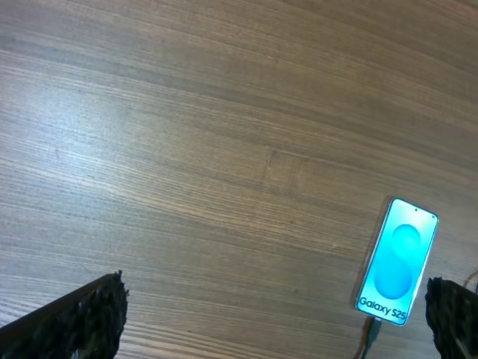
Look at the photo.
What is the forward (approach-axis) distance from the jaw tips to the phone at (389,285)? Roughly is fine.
228 millimeters
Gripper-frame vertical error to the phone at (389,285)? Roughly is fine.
down: 218 millimeters
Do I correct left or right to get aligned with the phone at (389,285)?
right
